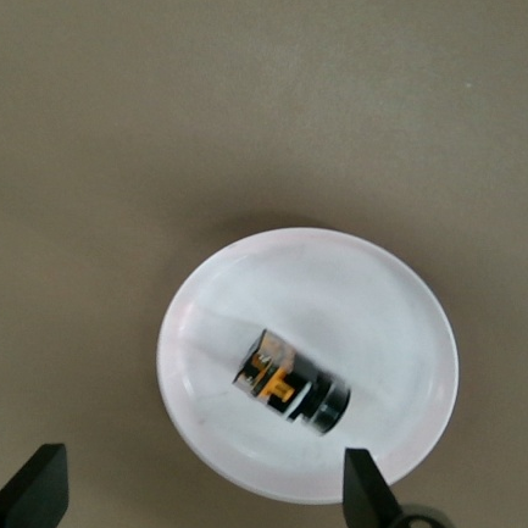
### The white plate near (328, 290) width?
Roughly 185 mm.

